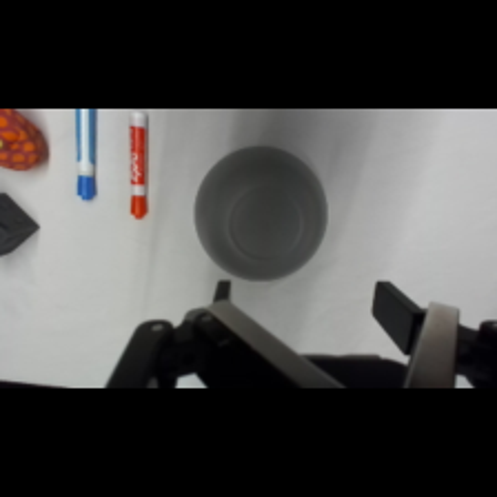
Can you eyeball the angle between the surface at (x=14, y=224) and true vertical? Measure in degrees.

5 deg

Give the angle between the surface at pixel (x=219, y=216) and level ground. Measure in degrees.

25 deg

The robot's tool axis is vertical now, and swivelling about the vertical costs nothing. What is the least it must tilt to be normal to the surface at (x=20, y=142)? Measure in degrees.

47 deg

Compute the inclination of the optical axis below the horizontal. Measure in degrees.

75 deg

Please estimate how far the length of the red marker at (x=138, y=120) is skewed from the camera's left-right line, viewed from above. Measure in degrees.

85 deg

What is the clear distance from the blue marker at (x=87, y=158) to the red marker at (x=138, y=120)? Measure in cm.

4.3 centimeters

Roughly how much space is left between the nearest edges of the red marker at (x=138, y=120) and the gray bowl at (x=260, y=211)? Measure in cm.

6.1 centimeters

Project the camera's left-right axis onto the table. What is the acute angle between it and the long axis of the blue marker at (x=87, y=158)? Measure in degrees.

83 deg

